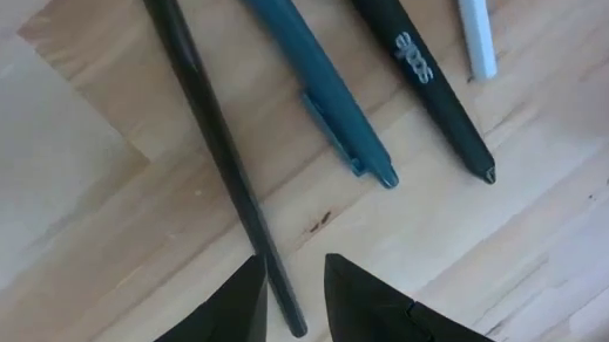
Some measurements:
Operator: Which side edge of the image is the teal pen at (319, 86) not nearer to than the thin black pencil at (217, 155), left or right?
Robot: Left
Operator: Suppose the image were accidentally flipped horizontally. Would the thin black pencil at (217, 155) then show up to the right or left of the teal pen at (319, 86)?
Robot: Right
